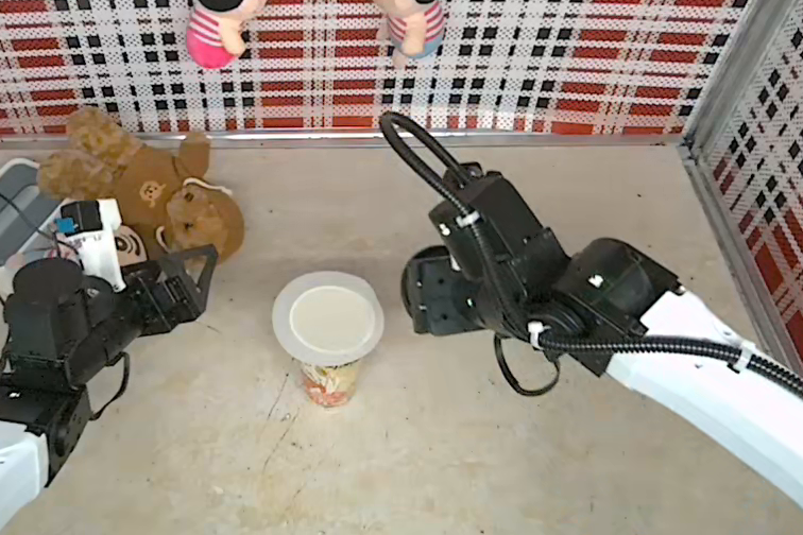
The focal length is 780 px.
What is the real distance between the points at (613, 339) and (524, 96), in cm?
81.6
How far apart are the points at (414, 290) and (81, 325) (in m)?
0.292
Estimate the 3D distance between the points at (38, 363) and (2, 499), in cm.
12.1
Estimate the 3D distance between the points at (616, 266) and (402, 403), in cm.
48.2
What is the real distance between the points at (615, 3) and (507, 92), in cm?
21.2
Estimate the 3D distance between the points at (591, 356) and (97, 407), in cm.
43.2
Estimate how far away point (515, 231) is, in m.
0.562
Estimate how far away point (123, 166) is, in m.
1.102
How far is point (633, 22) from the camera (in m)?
1.130
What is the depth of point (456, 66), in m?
1.210
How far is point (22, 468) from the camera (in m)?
0.571
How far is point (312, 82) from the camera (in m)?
1.231
